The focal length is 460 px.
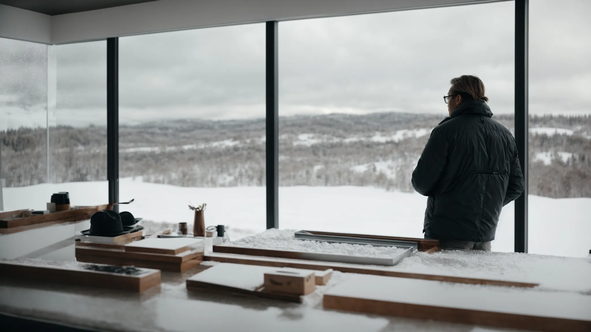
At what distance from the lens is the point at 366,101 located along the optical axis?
156 inches

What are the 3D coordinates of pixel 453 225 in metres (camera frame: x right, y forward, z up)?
(0.80, 2.34, -0.30)

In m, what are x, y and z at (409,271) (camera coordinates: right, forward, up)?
(0.39, 1.58, -0.36)

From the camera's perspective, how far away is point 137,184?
5000 millimetres

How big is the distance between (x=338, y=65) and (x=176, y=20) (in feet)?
5.57

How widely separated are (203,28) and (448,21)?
230 centimetres

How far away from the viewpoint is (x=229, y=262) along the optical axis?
5.95 feet

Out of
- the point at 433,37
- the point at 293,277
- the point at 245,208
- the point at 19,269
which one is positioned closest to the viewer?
the point at 293,277

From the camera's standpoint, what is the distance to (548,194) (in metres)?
3.42

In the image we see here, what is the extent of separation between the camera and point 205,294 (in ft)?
4.58

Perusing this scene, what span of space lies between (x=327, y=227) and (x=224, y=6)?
2.27 metres

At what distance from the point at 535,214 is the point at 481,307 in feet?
8.69

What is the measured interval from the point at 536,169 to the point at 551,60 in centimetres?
80

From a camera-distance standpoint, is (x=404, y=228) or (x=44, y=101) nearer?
(x=404, y=228)

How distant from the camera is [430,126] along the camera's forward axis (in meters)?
3.79

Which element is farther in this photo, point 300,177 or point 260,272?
point 300,177

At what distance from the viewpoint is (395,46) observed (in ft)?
12.5

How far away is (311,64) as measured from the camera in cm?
416

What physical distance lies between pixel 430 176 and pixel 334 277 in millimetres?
999

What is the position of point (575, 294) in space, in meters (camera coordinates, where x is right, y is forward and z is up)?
(0.82, 1.34, -0.37)

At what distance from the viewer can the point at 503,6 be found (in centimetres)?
345

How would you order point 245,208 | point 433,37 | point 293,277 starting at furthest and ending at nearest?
point 245,208, point 433,37, point 293,277

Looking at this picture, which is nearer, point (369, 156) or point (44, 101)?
point (369, 156)
